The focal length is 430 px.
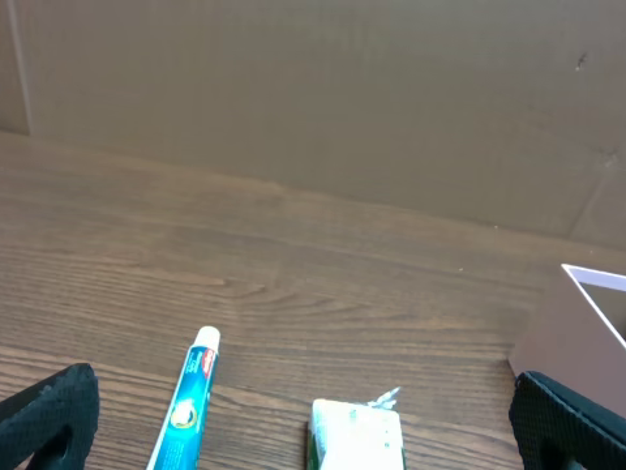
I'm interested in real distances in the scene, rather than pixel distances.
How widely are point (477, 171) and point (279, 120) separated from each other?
28.4 cm

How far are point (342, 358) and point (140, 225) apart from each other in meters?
0.264

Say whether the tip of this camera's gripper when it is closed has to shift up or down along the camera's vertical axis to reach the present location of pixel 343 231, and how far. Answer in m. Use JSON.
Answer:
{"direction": "up", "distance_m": 0.038}

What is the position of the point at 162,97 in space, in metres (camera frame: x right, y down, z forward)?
(-0.204, -0.186, 0.569)

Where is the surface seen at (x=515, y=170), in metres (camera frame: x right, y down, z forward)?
(0.282, -0.090, 0.592)

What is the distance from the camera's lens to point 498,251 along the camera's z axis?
56.4 centimetres

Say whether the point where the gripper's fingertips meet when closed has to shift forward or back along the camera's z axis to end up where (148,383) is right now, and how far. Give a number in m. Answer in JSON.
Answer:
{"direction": "forward", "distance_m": 0.192}

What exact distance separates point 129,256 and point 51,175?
8.15 inches

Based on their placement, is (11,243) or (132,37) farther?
(132,37)

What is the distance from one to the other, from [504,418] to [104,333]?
308 mm

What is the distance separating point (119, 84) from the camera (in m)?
0.564

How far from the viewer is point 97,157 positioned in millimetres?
585

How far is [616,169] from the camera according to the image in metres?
0.582

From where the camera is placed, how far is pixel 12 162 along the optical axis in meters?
0.527

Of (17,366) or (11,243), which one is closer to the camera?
(17,366)

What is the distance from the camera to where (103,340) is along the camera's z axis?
312mm

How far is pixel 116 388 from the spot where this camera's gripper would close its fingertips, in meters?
0.235

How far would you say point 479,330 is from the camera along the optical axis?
1.336ft

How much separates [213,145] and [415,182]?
11.50 inches

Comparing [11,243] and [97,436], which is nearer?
[97,436]

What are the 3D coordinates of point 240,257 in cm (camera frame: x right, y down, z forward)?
(-7.5, 2.4, 44.0)

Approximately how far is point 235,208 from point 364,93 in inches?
8.79

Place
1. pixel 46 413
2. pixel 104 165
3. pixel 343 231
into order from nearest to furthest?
pixel 46 413 < pixel 343 231 < pixel 104 165

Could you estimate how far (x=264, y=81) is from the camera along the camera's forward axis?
0.550 meters

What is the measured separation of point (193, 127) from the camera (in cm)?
58.7

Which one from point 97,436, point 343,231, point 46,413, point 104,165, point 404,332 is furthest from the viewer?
point 104,165

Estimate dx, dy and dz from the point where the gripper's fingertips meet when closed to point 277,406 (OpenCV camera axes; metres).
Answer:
(-0.023, 0.084, 0.196)
